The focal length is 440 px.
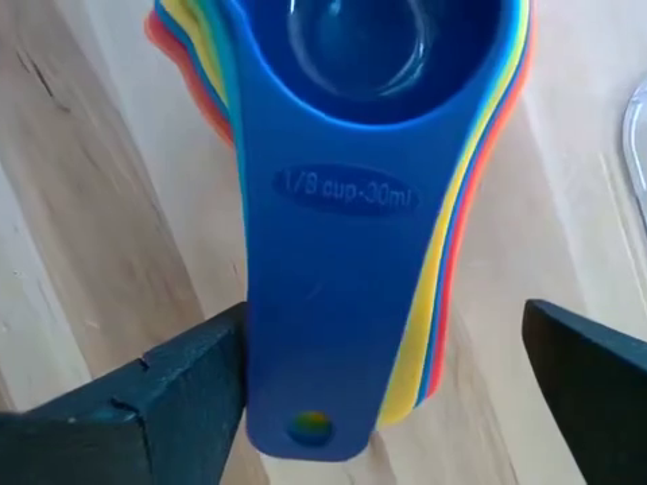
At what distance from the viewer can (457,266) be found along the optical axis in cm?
15.8

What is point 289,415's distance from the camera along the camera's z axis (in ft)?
0.319

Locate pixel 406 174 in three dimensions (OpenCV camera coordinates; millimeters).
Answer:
(16, -13, 83)

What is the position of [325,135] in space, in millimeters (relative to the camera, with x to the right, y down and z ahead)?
(1, -20, 81)

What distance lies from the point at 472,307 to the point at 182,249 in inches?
4.21

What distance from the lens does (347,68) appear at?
87mm

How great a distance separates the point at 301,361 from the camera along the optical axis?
0.092 meters

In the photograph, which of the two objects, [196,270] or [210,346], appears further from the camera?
[196,270]

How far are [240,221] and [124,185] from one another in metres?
0.041

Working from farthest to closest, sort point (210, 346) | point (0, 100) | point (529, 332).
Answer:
1. point (0, 100)
2. point (529, 332)
3. point (210, 346)

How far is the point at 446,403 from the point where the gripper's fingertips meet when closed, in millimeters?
74

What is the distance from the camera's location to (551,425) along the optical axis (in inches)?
6.45

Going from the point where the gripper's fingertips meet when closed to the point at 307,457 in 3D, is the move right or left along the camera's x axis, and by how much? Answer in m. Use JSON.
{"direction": "left", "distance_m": 0.022}

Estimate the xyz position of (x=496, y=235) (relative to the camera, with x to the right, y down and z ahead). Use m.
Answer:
(0.065, -0.003, 0.158)

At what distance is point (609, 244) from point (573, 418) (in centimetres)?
10.3

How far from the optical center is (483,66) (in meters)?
0.082

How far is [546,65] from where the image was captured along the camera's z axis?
155mm

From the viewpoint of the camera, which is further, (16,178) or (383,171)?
(16,178)

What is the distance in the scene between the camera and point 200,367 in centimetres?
7.5

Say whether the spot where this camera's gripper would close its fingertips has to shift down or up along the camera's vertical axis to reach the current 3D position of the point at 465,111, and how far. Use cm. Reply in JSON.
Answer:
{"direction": "up", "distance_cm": 4.4}

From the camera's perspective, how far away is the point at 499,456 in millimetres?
164

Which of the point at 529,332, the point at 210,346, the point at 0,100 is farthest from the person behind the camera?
the point at 0,100

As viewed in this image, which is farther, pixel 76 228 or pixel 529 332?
pixel 76 228

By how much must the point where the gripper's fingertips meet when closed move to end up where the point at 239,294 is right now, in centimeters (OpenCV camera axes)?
(-4.8, -0.1, 4.9)

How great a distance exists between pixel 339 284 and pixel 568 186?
0.117m

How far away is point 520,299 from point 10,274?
0.595ft

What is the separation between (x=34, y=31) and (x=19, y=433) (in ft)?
0.507
